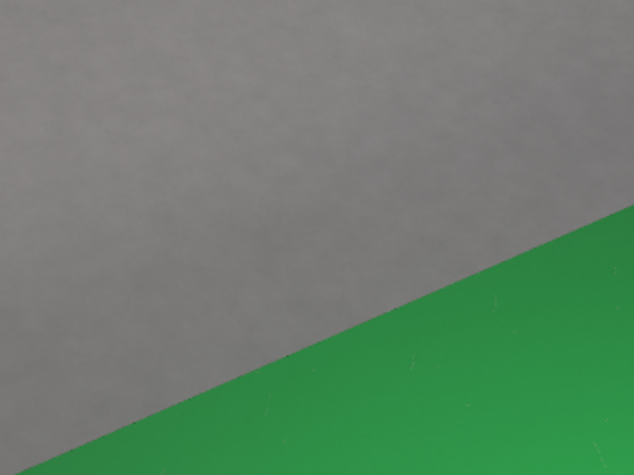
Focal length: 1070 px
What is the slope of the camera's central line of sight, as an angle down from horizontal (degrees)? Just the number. 45
